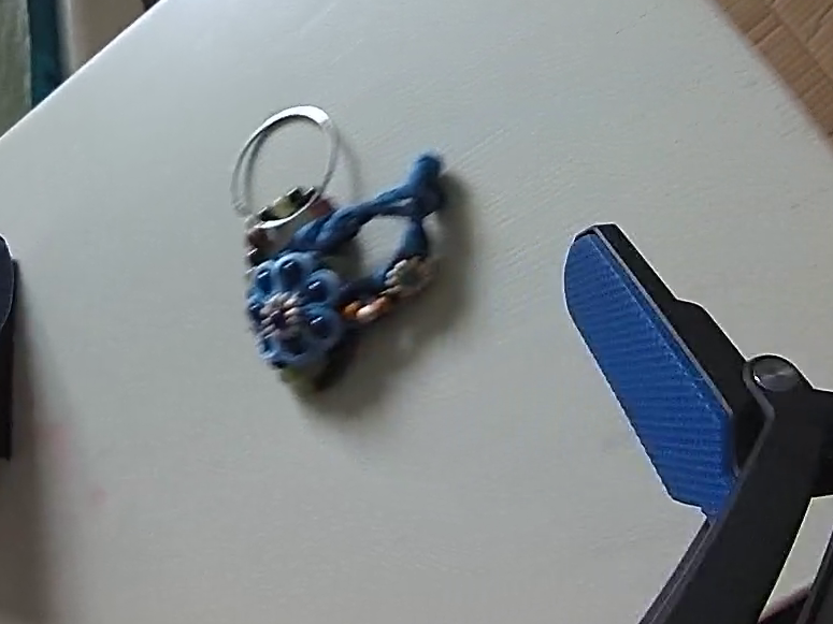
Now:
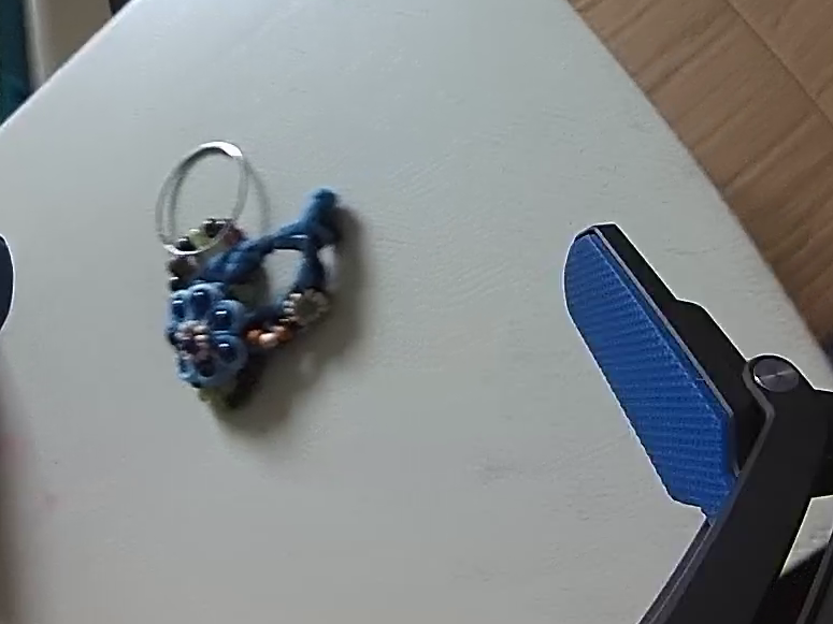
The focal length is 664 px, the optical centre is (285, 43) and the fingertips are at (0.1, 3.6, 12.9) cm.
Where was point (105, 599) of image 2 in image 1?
[157, 601]
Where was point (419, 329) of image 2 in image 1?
[534, 296]
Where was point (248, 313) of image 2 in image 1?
[343, 285]
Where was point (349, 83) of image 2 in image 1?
[448, 45]
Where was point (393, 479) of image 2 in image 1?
[504, 458]
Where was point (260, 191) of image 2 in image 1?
[350, 158]
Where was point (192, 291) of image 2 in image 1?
[281, 263]
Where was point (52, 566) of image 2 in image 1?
[94, 566]
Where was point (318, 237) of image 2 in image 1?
[424, 203]
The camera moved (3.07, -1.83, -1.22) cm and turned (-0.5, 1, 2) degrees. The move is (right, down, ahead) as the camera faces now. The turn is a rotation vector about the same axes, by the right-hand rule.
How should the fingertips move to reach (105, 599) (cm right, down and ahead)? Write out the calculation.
Same point in image 1: (157, 601)
Lens distortion: too large to triangulate
Estimated depth ≈ 19.9 cm
Right of the camera ≈ -7.6 cm
Down from the camera ≈ 23.6 cm
Offset = (right, down, depth) − fingertips = (-7.6, 23.6, 19.9) − (0.1, 3.6, 12.9) = (-7.7, 20.0, 7.0) cm
If I closed now, would that point be between the fingertips? no
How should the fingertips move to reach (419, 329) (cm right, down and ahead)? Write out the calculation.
Same point in image 1: (534, 296)
Lens distortion: too large to triangulate
Estimated depth ≈ 19.2 cm
Right of the camera ≈ 4.2 cm
Down from the camera ≈ 9.0 cm
Offset = (right, down, depth) − fingertips = (4.2, 9.0, 19.2) − (0.1, 3.6, 12.9) = (4.1, 5.4, 6.3) cm
If I closed now, would that point be between the fingertips? no
